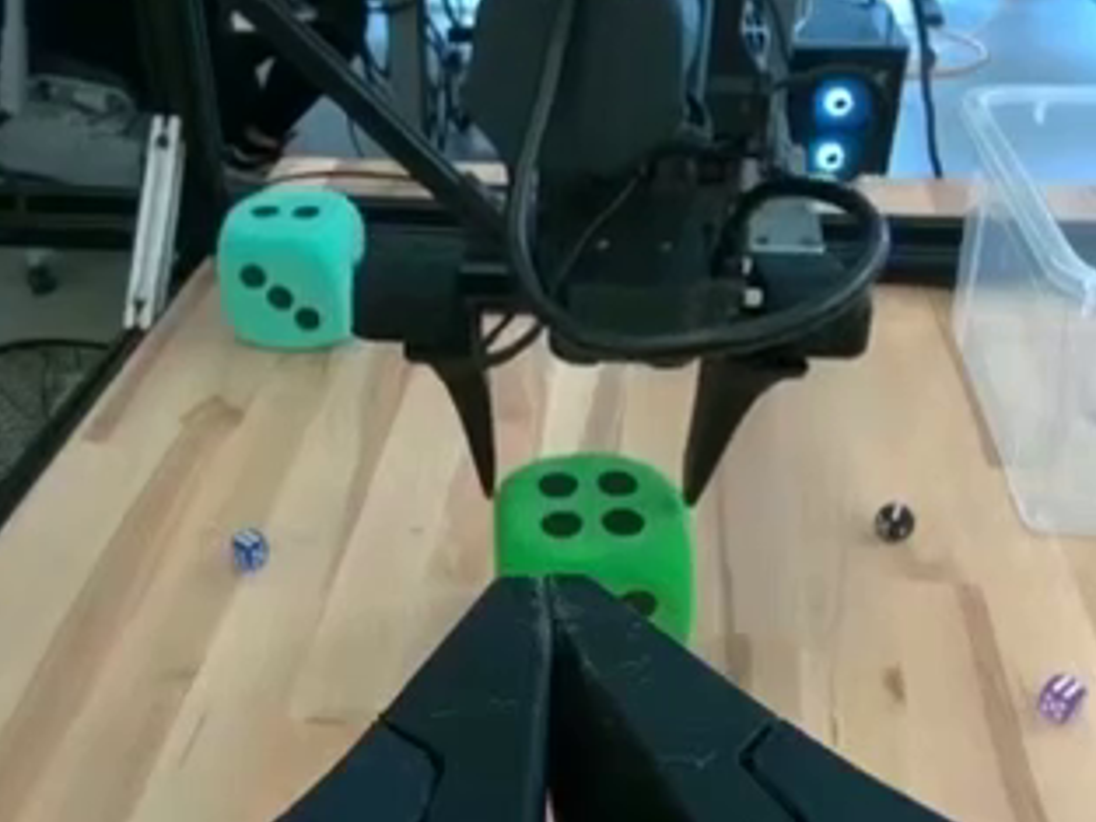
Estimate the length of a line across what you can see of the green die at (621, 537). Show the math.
True size ≈ 8.7 cm
Edge pixels: (498, 491), (692, 564)
Size in pixels = sqrt((692 - 498)^2 + (564 - 491)^2) = 207 px
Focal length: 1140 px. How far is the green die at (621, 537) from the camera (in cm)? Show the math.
Distance = focal length * true size / size in pixels = 1140 * 8.7 / 207 = 47.9 cm
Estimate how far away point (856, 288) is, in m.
0.382
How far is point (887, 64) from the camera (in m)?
2.246
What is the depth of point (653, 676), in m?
0.082
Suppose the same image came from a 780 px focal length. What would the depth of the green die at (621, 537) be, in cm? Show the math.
Distance = focal length * true size / size in pixels = 780 * 8.7 / 207 = 32.8 cm
